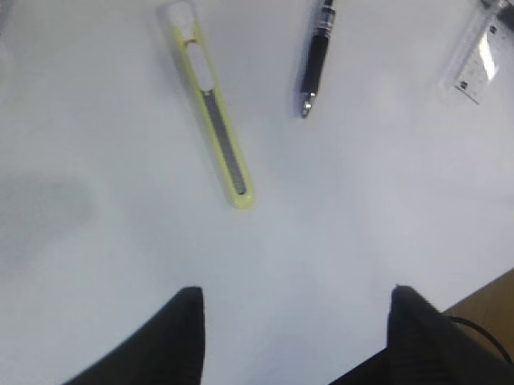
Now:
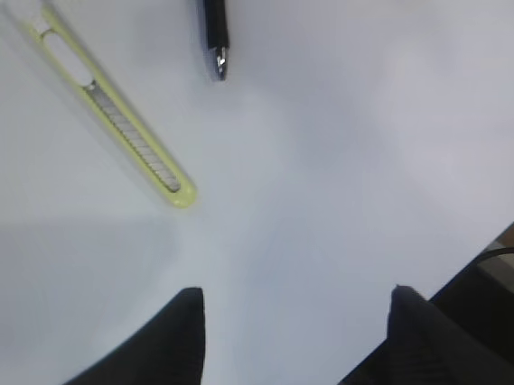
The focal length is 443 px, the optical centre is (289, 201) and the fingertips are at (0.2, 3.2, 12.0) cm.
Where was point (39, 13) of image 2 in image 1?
[190, 25]
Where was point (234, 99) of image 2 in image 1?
[307, 135]
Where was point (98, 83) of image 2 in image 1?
[214, 92]
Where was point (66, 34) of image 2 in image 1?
[204, 48]
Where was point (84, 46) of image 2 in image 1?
[209, 60]
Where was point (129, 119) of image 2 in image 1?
[226, 127]
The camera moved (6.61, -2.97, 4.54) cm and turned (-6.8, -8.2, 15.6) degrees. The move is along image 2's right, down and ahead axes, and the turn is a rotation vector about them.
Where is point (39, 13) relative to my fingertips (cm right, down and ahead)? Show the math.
Match in image 1: (190, 25)
Lens distortion: small
Corrected for the turn = (190, 25) rotated by (6.8, 8.2, -15.6) degrees = (199, -6)
Shift in x = 199 - 39 = 160 px
Pixels from centre = 199 - 289 = -90 px
Depth = (focal length * move right - pixels from centre * move ahead) / shift = (443 * 6.61 - (-90) * 4.54) / 160 = (2928.23 - (-408.6)) / 160 = 3336.83 / 160 = 20.9 cm
Right of the camera = (x - centre x) * depth / focal length = (39 - 289) * 20.9 / 443 = -11.8 cm
Down from the camera = (y - centre y) * depth / focal length = (13 - 201) * 20.9 / 443 = -8.9 cm
Offset = (right, down, depth) - fingertips = (-11.8, -8.9, 20.9) - (0.2, 3.2, 12.0) = (-12.0, -12.1, 8.9) cm
Between the fingers? no
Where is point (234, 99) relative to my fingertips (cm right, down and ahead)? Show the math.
Match in image 1: (307, 135)
Lens distortion: small
Corrected for the turn = (307, 135) rotated by (6.8, 8.2, -15.6) degrees = (345, 68)
Shift in x = 345 - 234 = 111 px
Pixels from centre = 345 - 289 = 56 px
Depth = (focal length * move right - pixels from centre * move ahead) / shift = (443 * 6.61 - 56 * 4.54) / 111 = (2928.23 - 254.24) / 111 = 2673.99 / 111 = 24.1 cm
Right of the camera = (x - centre x) * depth / focal length = (234 - 289) * 24.1 / 443 = -3.0 cm
Down from the camera = (y - centre y) * depth / focal length = (99 - 201) * 24.1 / 443 = -5.5 cm
Offset = (right, down, depth) - fingertips = (-3.0, -5.5, 24.1) - (0.2, 3.2, 12.0) = (-3.2, -8.7, 12.1) cm
Between the fingers? no
